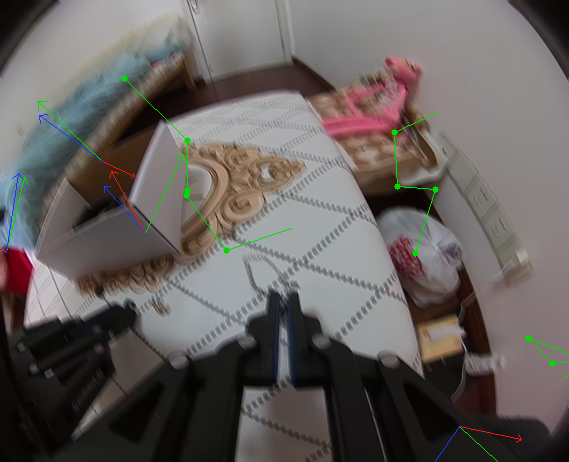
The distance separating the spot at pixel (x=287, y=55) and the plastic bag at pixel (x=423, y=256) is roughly 233.5 centimetres.
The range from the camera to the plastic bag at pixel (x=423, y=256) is 40.6 centimetres.
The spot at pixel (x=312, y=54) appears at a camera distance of 122.3 centimetres.
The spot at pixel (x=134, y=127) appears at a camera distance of 144.9 centimetres.
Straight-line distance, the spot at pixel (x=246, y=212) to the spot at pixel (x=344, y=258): 9.3 centimetres.
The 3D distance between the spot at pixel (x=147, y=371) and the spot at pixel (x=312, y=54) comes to 192.9 centimetres.
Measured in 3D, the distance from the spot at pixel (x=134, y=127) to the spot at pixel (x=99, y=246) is 205.7 centimetres.
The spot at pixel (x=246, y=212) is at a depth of 19.2 centimetres.
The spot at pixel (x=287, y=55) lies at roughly 165.7 centimetres from the camera.
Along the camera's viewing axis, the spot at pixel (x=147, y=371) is 12.7 centimetres out.
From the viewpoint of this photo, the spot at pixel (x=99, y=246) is 14.0 centimetres away.
